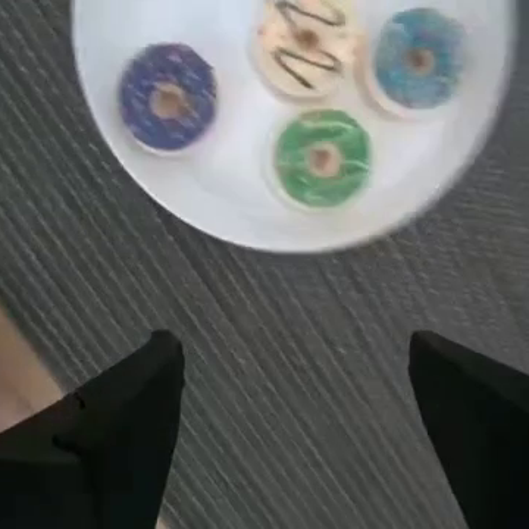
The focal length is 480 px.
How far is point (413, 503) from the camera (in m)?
0.271
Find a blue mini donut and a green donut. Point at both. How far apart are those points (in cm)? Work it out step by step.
Blue mini donut: at (168, 80), depth ≈ 21.2 cm
Green donut: at (321, 149), depth ≈ 21.9 cm
Offset across the image ≈ 7.5 cm
Depth offset = 21.9 - 21.2 = 0.7 cm
Total distance = √(offset across the image² + depth offset²) = √(7.5² + 0.7²) = 7.5 cm
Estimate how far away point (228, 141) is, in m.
0.232
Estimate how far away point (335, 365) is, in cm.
25.7
